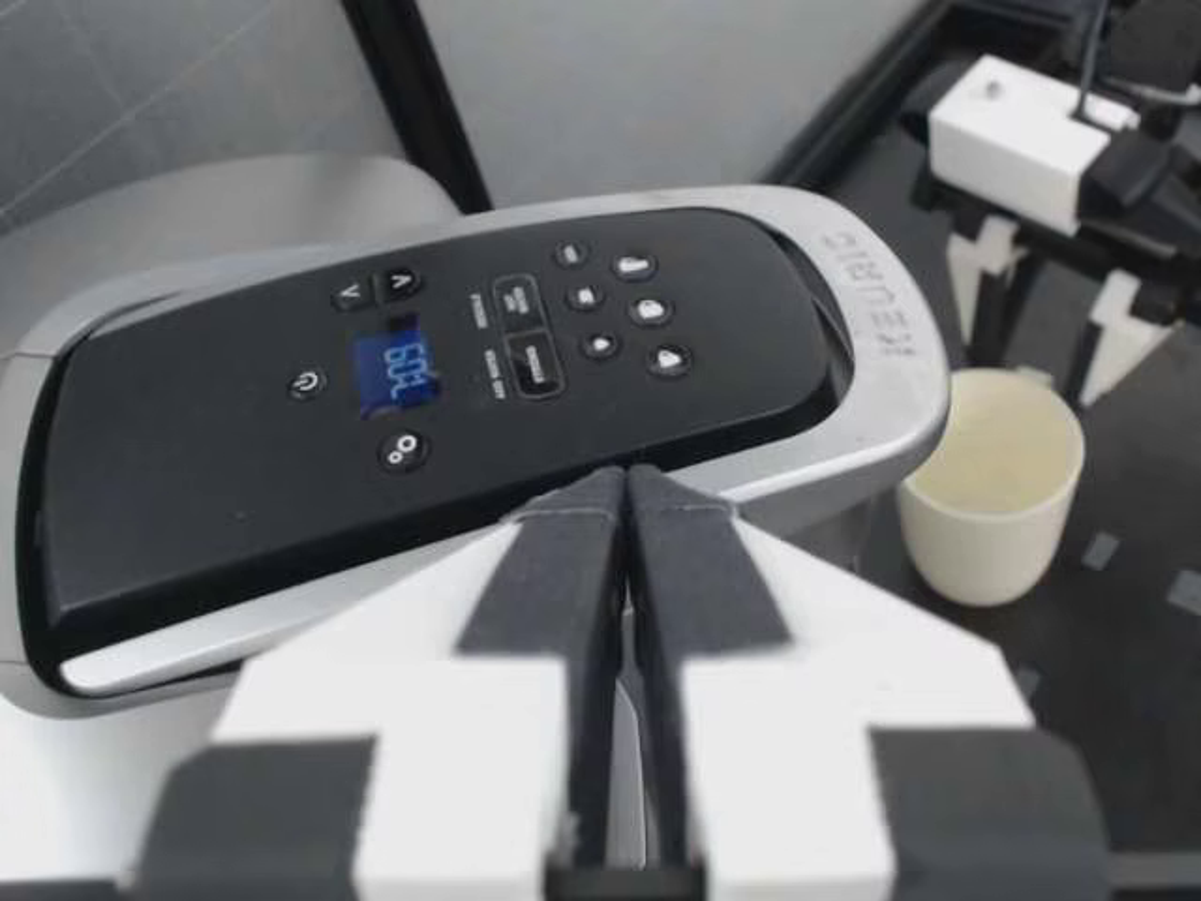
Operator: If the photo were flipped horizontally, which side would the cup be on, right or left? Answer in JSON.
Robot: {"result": "left"}
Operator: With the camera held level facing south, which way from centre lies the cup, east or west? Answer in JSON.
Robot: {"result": "west"}
